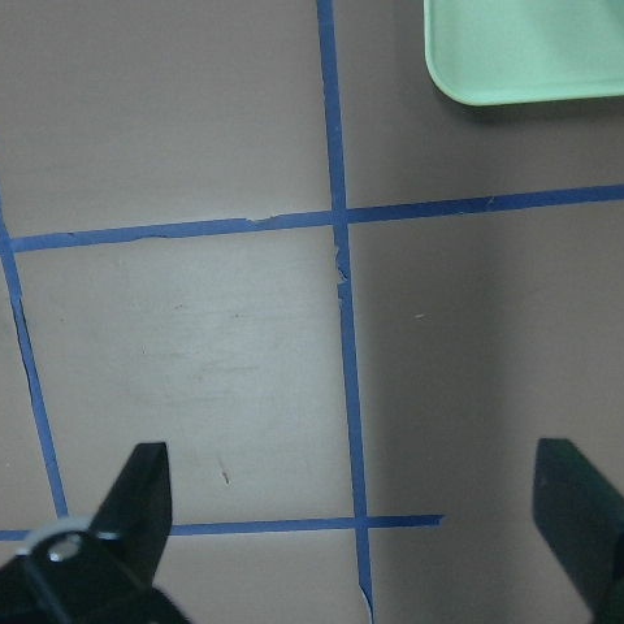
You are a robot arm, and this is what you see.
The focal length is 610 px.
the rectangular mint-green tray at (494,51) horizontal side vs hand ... right
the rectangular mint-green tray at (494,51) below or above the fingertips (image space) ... above
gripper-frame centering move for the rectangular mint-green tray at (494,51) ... right: 9.9 centimetres, then up: 15.1 centimetres
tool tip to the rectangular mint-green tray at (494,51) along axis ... 25.7 centimetres
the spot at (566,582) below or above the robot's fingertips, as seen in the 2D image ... below
